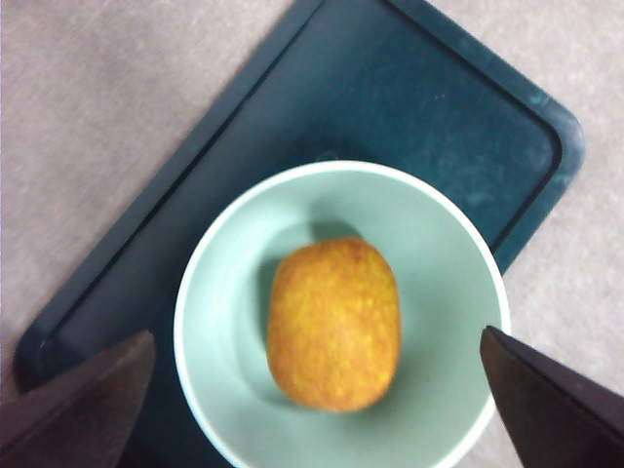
What's the remaining forward stroke to the fruit at <334, 326>? Reply in plain English. Roughly 4 centimeters ahead of the tips.
Does the extended centerline of the gripper come within 4 centimeters of the fruit at <334, 326>? (Y/N) Y
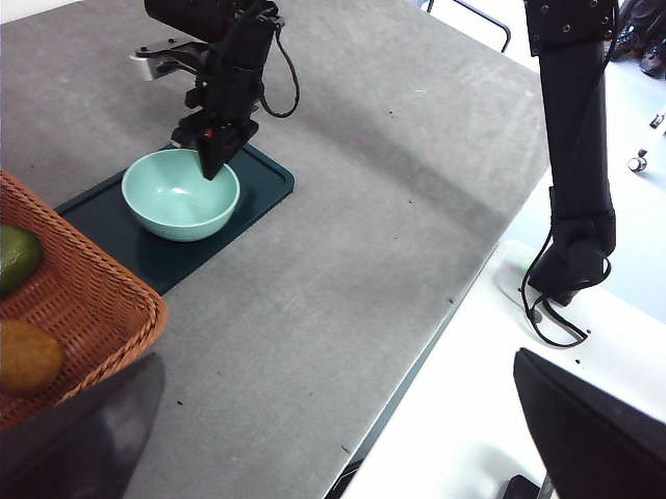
What's the remaining forward stroke to the orange-tan fruit at <26, 353>? Reply in plain English. Roughly 23 centimeters ahead of the tips.
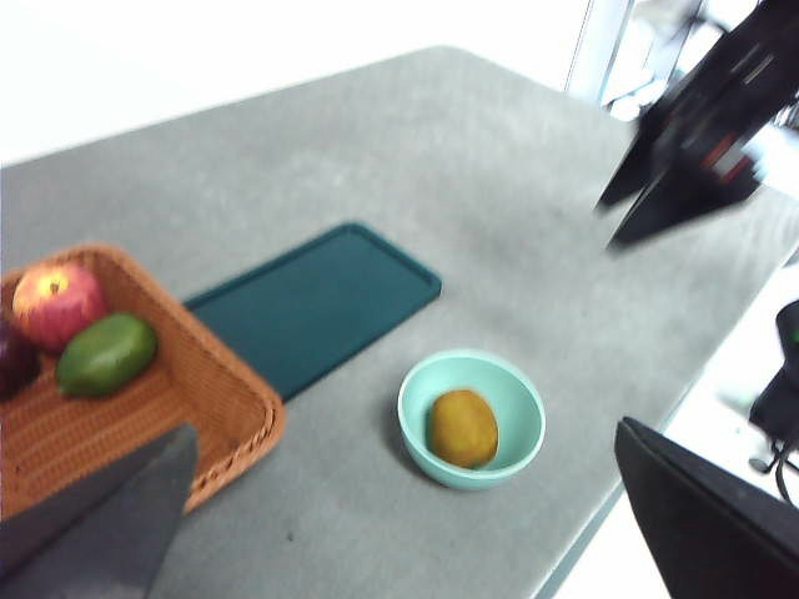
What's the remaining forward stroke to the bowl at <519, 424>? Reply in plain English. Roughly 31 centimeters ahead of the tips.
